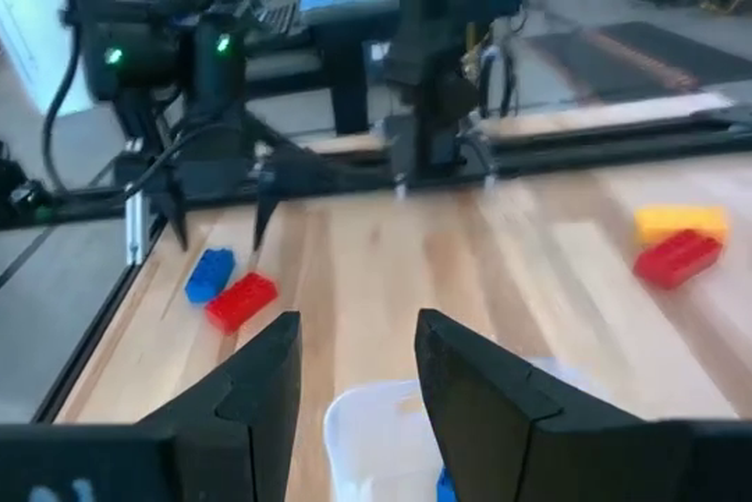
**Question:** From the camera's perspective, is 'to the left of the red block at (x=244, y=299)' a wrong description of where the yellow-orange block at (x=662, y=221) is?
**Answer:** Yes.

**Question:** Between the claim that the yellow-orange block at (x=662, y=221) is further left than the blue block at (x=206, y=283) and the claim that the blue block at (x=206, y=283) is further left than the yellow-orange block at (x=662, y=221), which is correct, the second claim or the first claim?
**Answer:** The second claim.

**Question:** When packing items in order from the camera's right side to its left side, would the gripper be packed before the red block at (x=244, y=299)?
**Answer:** Yes.

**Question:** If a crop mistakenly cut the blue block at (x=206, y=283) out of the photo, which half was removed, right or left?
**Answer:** Left.

